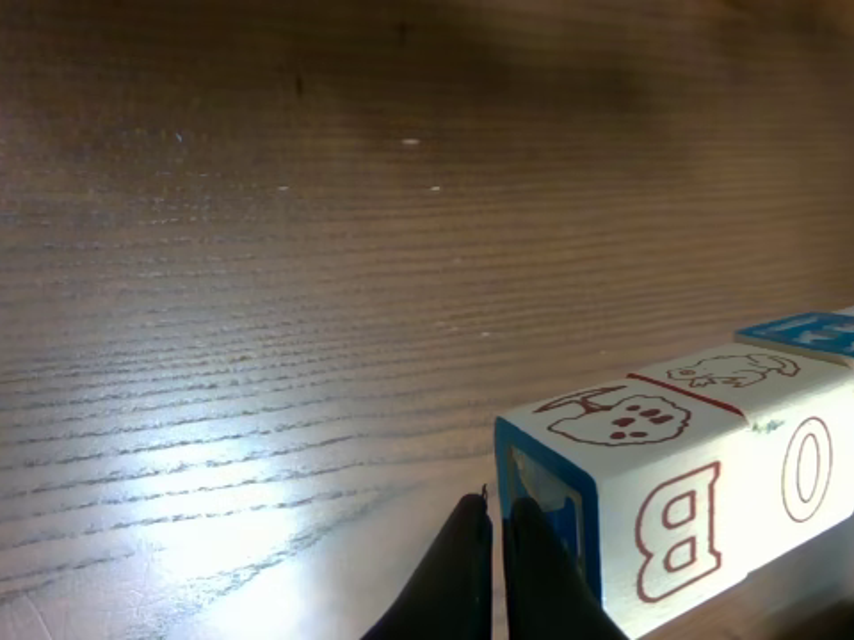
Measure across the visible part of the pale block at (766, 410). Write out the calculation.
Actual size: about 4.1 cm
Edge pixels: (727, 346), (835, 523)
Size in the image = sqrt((835 - 727)^2 + (523 - 346)^2) = 207 px
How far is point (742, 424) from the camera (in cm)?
9.6
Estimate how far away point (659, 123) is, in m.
0.239
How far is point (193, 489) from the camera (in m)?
0.186
